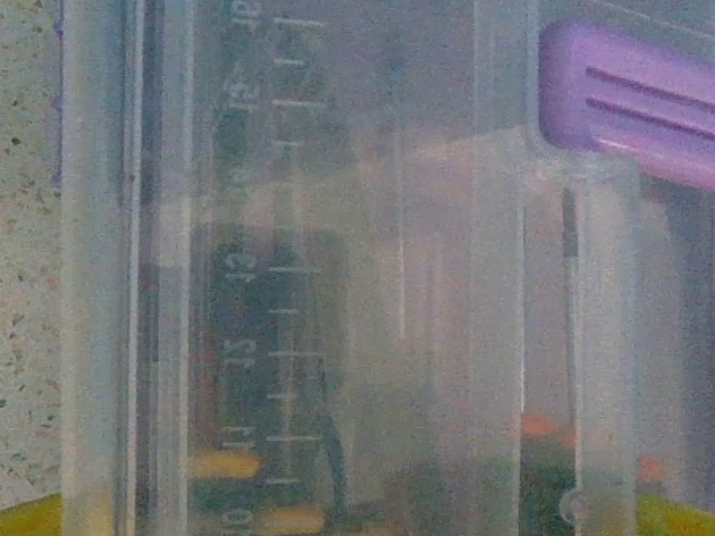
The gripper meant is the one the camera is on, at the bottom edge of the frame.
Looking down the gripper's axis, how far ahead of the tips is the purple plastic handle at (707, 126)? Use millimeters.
41
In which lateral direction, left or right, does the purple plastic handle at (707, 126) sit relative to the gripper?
right
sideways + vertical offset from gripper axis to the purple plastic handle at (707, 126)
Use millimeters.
right: 61 and up: 52
